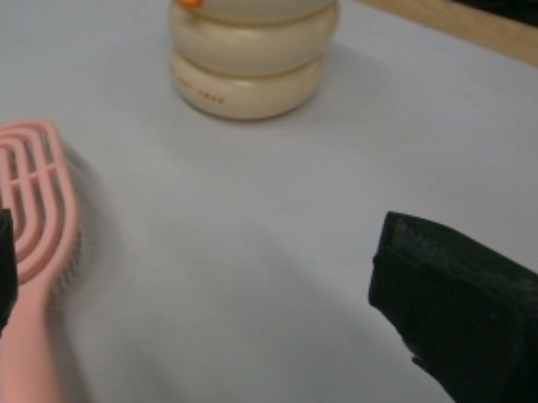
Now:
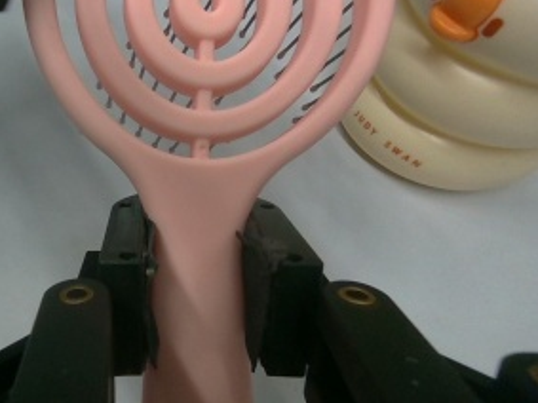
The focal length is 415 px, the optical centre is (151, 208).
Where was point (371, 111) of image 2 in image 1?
[184, 73]
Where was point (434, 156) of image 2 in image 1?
[227, 92]
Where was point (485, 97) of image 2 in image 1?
[228, 39]
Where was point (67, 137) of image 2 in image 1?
out of view
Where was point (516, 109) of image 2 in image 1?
[249, 43]
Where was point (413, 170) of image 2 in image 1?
[221, 106]
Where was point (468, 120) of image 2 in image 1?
[228, 58]
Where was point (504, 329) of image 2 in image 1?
[298, 198]
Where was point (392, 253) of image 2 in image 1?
[216, 166]
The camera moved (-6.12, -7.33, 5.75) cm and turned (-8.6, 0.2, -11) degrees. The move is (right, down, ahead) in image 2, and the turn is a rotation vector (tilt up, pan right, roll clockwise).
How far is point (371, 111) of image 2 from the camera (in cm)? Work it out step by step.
Match in image 1: (184, 73)
Lens distortion: small
With the camera's turn undone = (184, 73) rotated by (8.6, -0.2, 11) degrees = (217, 10)
Parallax in x = 217 − 371 = -154 px
Pixels from centre = 217 − 151 = 66 px
Depth = (focal length × move right − pixels from centre × move ahead) / parallax = (415 × (-6.12) − 66 × 5.75) / (-154) = (-2539.8 − 379.5) / (-154) = -2919.3 / (-154) = 19.0 cm
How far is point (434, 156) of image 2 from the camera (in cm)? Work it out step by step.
Match in image 1: (227, 92)
Lens distortion: small
With the camera's turn undone = (227, 92) rotated by (8.6, -0.2, 11) degrees = (257, 40)
Parallax in x = 257 − 434 = -177 px
Pixels from centre = 257 − 151 = 106 px
Depth = (focal length × move right − pixels from centre × move ahead) / parallax = (415 × (-6.12) − 106 × 5.75) / (-177) = (-2539.8 − 609.5) / (-177) = -3149.3 / (-177) = 17.8 cm
